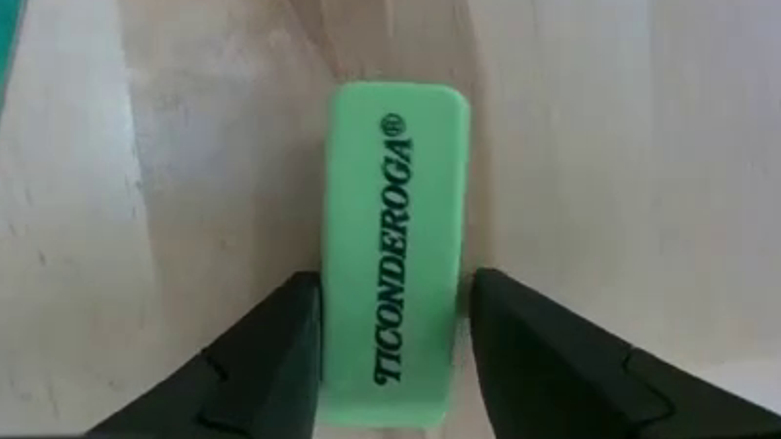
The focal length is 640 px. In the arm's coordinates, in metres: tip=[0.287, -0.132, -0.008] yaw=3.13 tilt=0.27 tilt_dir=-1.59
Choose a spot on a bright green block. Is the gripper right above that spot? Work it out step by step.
Bright green block: pixel (393, 221)
Where the gripper would land: (408, 305)
Gap right in the image ~ -0.003 m
Gap up in the image ~ 0.015 m
Image right, in the arm's axes = (cos(yaw), sin(yaw)) = (cos(3.13), sin(3.13)) = (-1.000, 0.012)
Image up, in the arm's axes = (-sin(yaw), cos(yaw)) = (-0.012, -1.000)
Move = gap right * image right + gap up * image up = -0.003 * (-1.000, 0.012) + 0.015 * (-0.012, -1.000) = (0.003, -0.015) m
Target = tip + move = (0.287, -0.132) + (0.003, -0.015) = (0.290, -0.147) m
Distance to move = sqrt(0.003**2 + (-0.015)**2) = 0.015 m
Lined up (within 0.02 m)? 0.015 < 0.02, so yes
